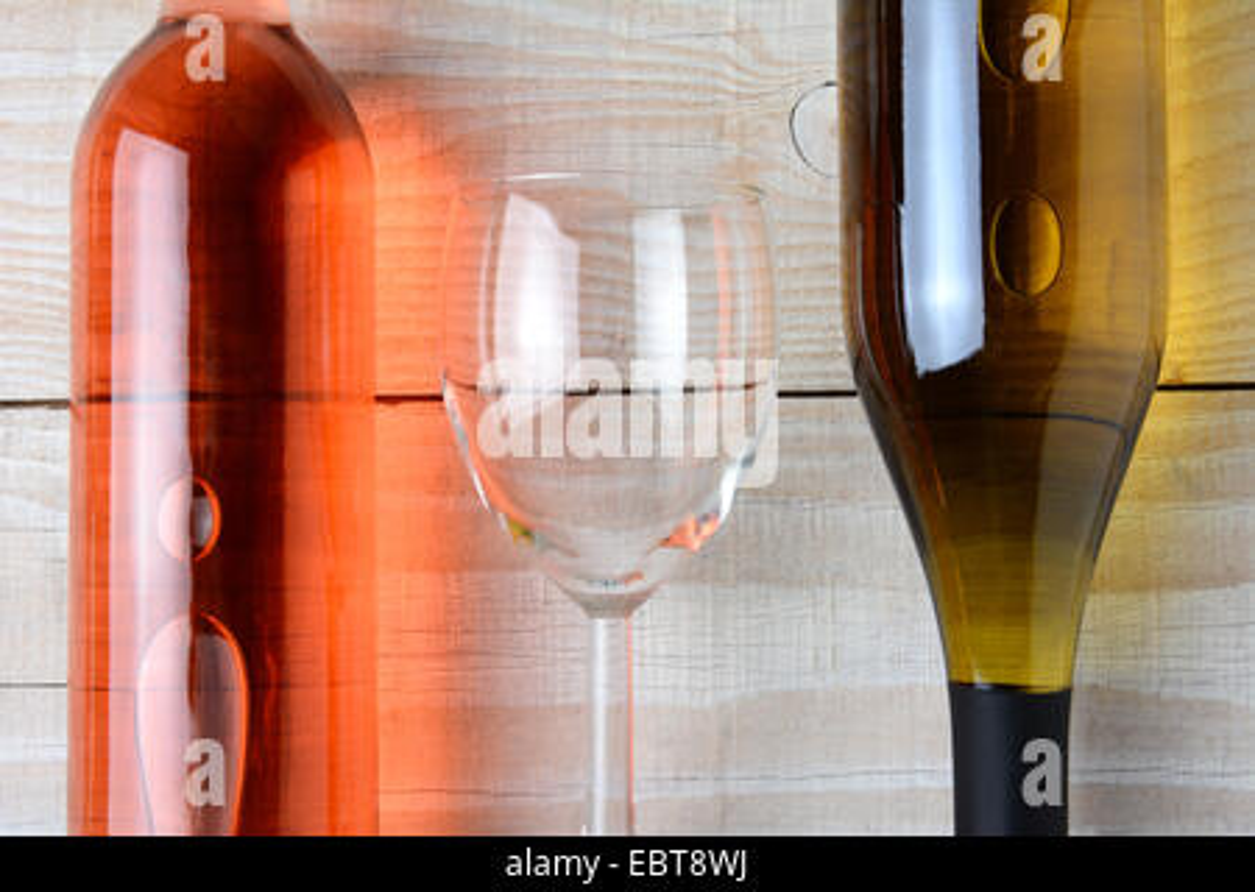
(1) is the wine glass stem further away than 30 cm from cam
a) Yes
b) No
Solution: a
(2) please estimate depth for pixel <112, 765>
a) 57 cm
b) 118 cm
Solution: a
(3) Let me know the depth of pixel <946, 386>.
a) 16 cm
b) 24 cm
c) 37 cm
d) 55 cm
Solution: d
(4) How far into the scene is pixel <241, 439>, counting from the camera?
a) 118 cm
b) 14 cm
c) 28 cm
d) 57 cm
Solution: d
(5) depth of pixel <695, 266>
a) 36 cm
b) 55 cm
Solution: b
